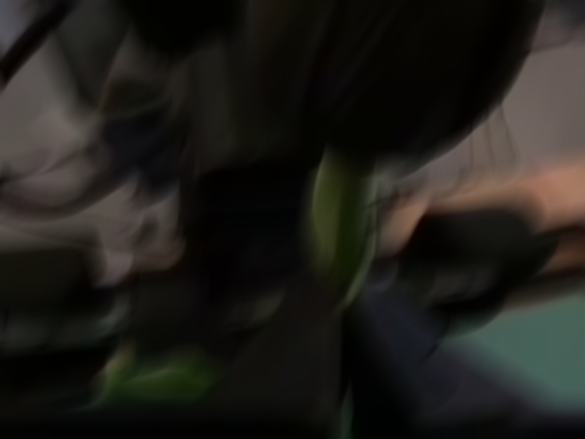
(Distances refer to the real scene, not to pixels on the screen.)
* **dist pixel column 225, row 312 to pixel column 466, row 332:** 408 mm
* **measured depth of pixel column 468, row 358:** 70 mm
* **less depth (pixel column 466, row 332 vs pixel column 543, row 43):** pixel column 466, row 332
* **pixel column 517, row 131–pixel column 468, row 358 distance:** 2252 mm
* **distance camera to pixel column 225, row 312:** 165 mm
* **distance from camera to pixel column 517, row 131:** 2125 mm
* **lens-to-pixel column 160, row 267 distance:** 172 mm
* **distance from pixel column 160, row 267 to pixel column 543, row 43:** 2822 mm
